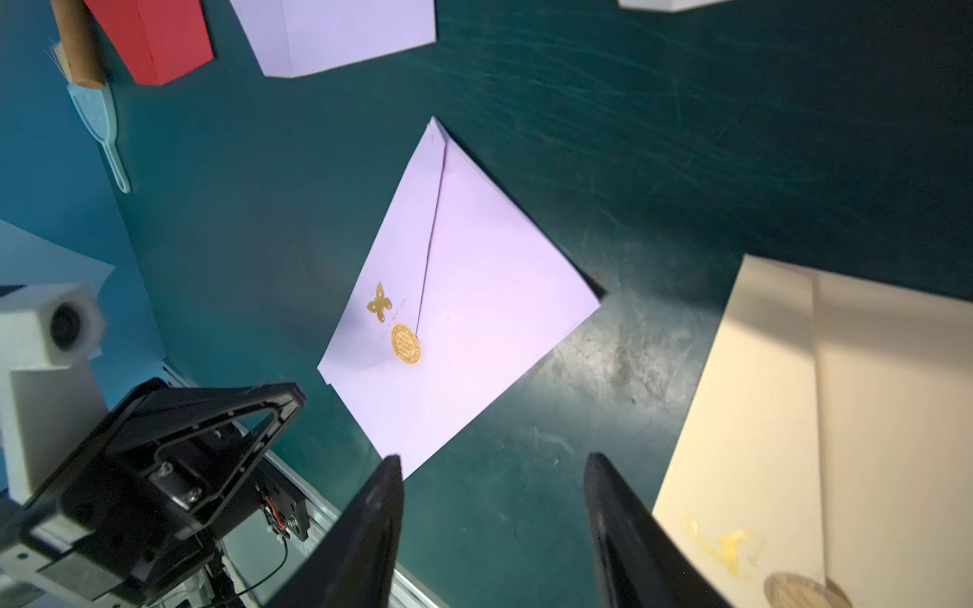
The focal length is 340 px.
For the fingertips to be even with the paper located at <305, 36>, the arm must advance six inches.
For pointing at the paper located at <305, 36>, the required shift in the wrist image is up.
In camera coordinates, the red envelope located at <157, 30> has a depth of eleven inches.
